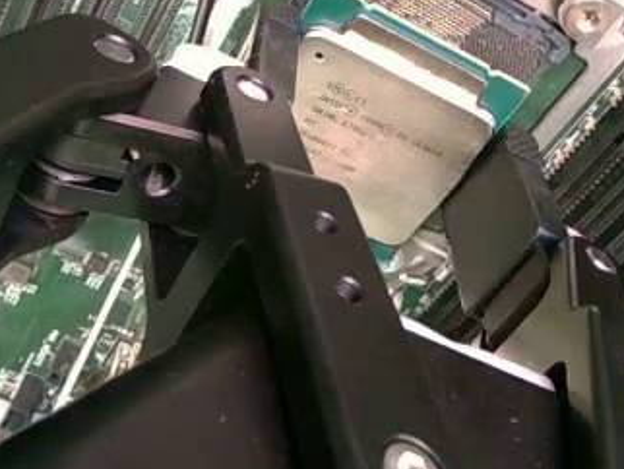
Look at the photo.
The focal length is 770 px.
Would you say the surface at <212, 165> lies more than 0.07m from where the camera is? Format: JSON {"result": true}
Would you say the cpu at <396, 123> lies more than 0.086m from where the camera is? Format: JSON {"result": true}
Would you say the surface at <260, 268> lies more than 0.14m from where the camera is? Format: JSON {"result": false}
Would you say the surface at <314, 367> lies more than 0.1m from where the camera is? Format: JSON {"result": false}
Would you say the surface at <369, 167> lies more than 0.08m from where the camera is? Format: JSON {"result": true}
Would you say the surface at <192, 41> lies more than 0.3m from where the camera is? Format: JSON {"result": false}
